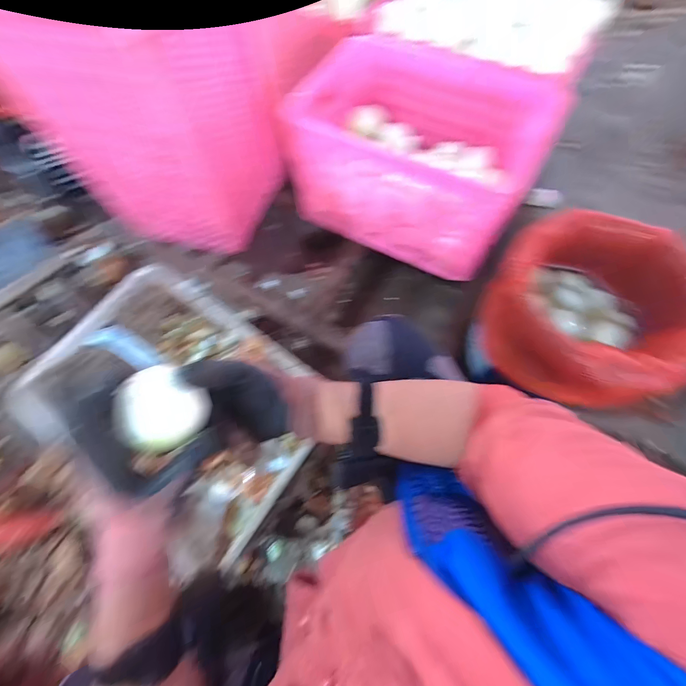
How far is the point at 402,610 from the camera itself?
0.210 meters

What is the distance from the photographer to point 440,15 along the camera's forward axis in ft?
2.423

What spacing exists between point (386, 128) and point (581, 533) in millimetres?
973

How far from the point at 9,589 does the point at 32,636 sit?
101mm

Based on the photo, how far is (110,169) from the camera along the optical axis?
710 millimetres

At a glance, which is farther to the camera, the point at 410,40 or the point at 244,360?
the point at 410,40

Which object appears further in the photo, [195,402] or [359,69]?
[359,69]

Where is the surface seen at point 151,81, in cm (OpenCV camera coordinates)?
(-31.4, -43.1, 52.1)

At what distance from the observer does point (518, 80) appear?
2.172 ft

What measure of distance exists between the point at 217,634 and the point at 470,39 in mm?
1147

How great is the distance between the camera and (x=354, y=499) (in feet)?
2.501

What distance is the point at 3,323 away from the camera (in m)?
0.864

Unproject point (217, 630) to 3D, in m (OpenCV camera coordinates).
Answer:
(-0.122, 0.280, 0.309)

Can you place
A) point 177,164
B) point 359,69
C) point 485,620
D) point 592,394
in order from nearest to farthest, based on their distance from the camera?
point 485,620 → point 592,394 → point 177,164 → point 359,69

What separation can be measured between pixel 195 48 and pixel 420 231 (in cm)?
55.1

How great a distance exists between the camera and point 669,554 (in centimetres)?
14.1

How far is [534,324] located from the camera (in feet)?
1.724

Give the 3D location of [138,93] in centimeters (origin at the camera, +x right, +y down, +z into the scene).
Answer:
(-34.3, -41.8, 53.1)

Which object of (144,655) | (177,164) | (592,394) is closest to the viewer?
(144,655)

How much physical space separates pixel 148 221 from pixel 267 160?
355mm

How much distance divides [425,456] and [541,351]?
349mm

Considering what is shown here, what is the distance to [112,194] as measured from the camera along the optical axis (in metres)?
0.775

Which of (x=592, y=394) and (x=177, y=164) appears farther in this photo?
(x=177, y=164)
